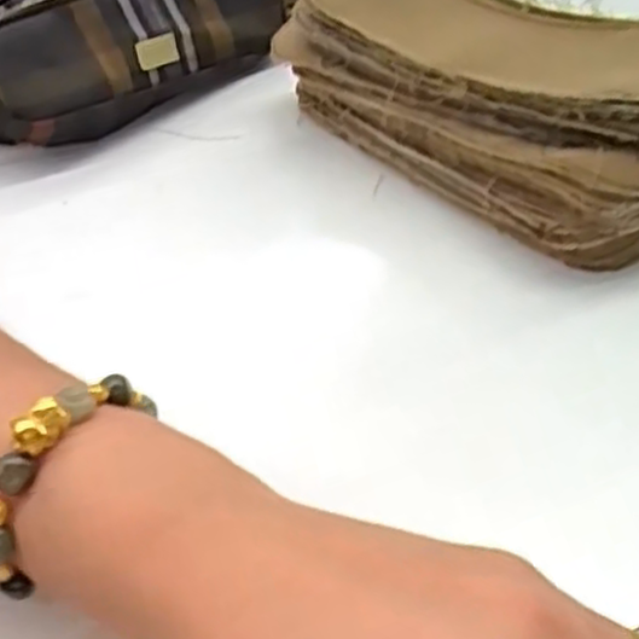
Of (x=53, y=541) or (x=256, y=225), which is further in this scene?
(x=256, y=225)

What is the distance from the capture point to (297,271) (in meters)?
0.432

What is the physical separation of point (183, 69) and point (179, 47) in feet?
0.037

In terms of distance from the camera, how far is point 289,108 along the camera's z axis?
1.602ft

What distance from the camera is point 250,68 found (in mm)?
508

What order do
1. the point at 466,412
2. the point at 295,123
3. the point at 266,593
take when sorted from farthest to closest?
the point at 295,123 → the point at 466,412 → the point at 266,593

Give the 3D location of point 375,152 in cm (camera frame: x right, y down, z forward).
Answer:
(2.6, -8.1, 44.2)

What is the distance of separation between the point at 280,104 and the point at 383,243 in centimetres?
11.6

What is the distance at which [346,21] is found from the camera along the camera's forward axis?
1.378 ft

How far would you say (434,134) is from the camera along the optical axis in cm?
40.7

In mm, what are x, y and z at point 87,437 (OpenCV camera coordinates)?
(-61, 31, 234)

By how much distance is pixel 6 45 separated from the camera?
0.436 metres

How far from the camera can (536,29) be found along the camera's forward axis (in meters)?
0.425

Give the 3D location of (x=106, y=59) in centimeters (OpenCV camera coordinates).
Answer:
(-10.9, -13.3, 45.1)

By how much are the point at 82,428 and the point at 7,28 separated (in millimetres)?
282

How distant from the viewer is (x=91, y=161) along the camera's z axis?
17.70 inches

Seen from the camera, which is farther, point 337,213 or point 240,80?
point 240,80

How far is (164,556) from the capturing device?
210 mm

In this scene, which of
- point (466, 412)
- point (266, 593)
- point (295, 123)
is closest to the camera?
point (266, 593)

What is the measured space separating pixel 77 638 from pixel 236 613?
87 millimetres

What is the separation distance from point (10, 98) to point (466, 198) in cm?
22.1

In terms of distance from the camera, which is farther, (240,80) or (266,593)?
(240,80)

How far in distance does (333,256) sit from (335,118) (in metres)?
0.075
